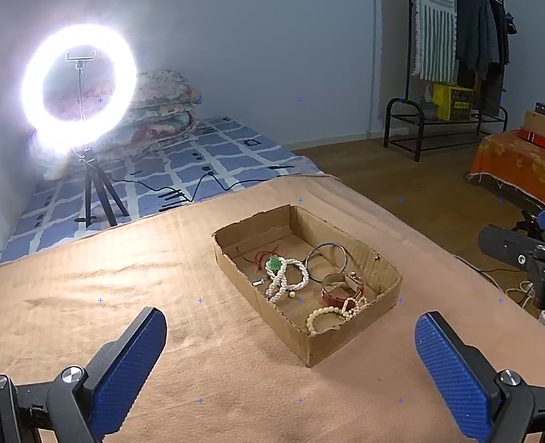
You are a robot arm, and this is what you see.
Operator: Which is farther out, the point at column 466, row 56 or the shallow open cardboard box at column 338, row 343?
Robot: the point at column 466, row 56
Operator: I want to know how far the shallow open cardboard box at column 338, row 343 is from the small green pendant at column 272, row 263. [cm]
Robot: about 17.6cm
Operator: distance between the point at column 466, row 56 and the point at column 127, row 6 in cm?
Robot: about 228.3cm
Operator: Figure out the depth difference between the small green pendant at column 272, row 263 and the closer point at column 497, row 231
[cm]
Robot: about 33.5cm
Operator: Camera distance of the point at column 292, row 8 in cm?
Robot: about 153.6cm
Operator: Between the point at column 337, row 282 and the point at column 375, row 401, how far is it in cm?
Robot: about 19.2cm
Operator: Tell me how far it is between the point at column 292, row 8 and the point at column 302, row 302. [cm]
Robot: about 182.3cm
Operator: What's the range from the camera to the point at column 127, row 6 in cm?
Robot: about 114.7cm
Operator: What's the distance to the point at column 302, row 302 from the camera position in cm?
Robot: about 42.0cm
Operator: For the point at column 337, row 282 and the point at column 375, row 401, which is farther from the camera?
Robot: the point at column 337, row 282
